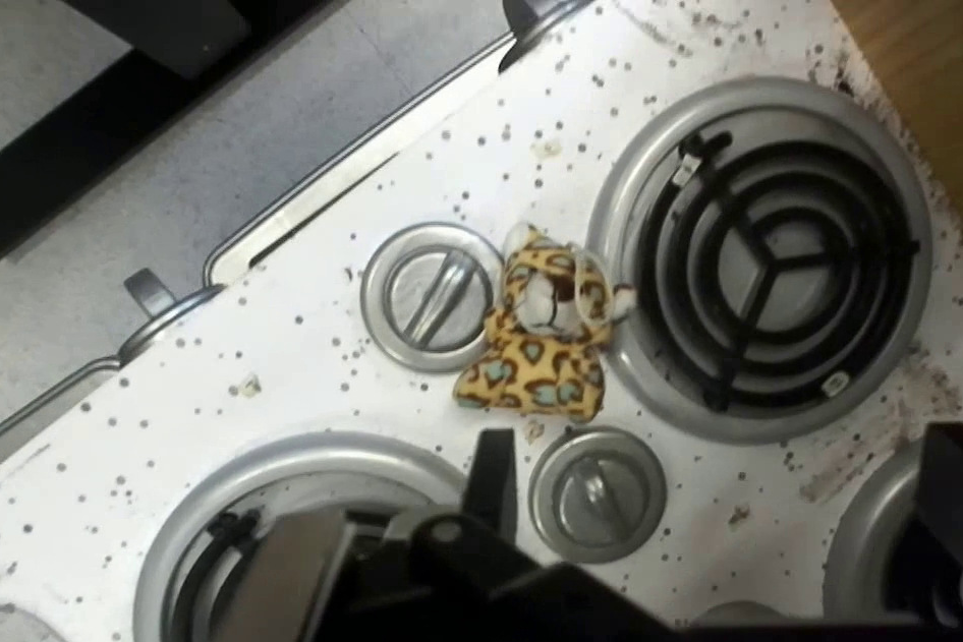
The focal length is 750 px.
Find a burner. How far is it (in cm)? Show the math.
Pixel: (762, 217)
Edges: (729, 83), (799, 435)
Size in pixels = √((799 - 729)² + (435 - 83)²) = 359 px
Actual size ≈ 13.2 cm
Distance from the camera = focal length · actual size / size in pixels = 750 · 13.2 / 359 = 27.6 cm
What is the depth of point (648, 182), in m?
0.27
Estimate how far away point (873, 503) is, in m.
0.30
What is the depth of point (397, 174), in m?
0.26
